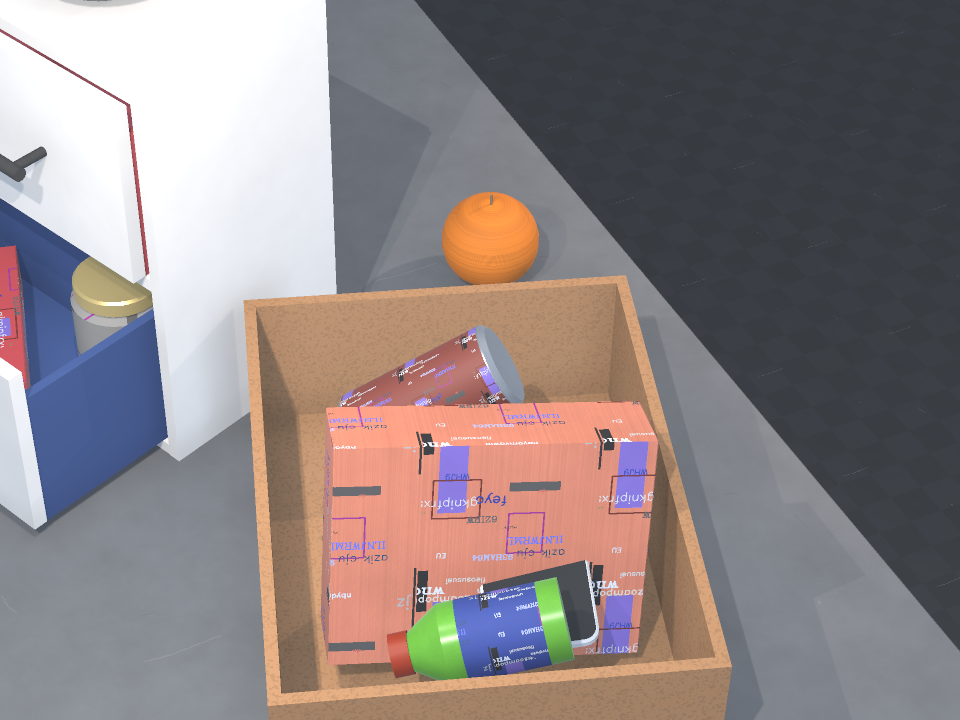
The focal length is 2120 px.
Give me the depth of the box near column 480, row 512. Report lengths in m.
Roughly 1.44 m.
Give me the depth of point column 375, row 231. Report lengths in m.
Roughly 1.90 m.
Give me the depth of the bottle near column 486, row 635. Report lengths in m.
Roughly 1.39 m.
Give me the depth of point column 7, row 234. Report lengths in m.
Roughly 1.79 m.
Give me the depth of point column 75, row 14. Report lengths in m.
Roughly 1.52 m.
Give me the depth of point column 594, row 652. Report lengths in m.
Roughly 1.50 m.
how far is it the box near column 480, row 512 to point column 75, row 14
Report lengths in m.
Just about 0.46 m.
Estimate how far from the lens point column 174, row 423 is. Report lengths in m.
It's roughly 1.65 m from the lens.
